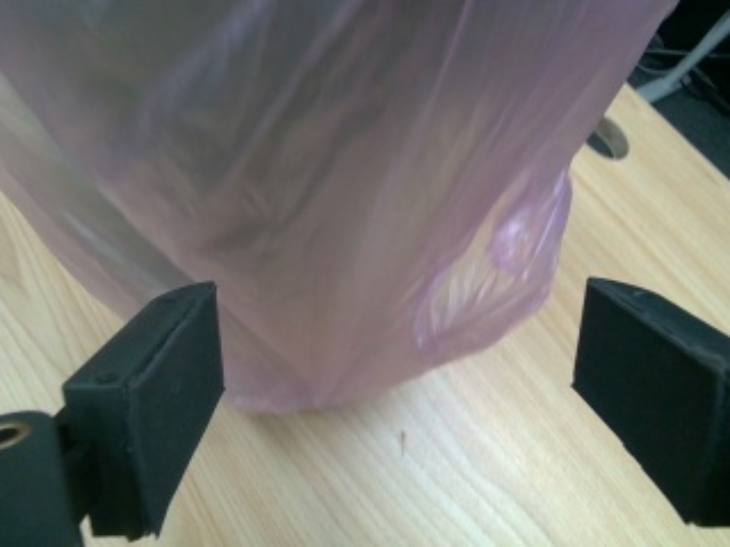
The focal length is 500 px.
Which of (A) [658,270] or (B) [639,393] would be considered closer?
(B) [639,393]

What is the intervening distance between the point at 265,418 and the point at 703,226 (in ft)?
1.172

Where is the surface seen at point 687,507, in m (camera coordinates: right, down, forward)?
(0.046, 0.033, 0.070)

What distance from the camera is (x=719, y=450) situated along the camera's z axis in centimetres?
6.6

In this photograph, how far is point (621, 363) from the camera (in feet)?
0.281

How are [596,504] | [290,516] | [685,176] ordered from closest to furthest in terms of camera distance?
[290,516], [596,504], [685,176]

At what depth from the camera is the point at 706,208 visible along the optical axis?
0.391m

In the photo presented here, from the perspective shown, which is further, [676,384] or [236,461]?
[236,461]

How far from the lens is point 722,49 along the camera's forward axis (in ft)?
5.523

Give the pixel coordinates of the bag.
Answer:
(334, 185)

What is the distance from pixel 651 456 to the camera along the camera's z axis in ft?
0.256

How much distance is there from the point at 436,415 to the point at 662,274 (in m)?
0.207

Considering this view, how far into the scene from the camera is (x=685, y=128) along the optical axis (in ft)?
5.487

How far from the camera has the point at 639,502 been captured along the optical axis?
256 millimetres

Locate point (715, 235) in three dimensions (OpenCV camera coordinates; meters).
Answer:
(0.267, -0.029, 0.379)

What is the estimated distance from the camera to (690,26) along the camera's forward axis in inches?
67.26

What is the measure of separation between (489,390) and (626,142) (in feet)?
0.860

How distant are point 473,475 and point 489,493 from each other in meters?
0.011
